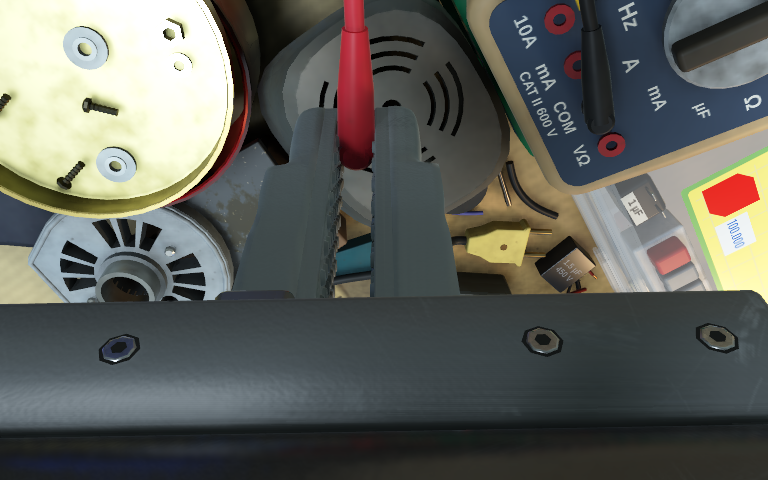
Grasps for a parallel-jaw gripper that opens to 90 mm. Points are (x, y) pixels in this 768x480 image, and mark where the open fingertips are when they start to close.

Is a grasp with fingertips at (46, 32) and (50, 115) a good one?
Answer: No

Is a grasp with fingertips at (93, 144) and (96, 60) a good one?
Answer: Yes

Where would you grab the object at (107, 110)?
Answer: [[99, 73], [107, 132]]

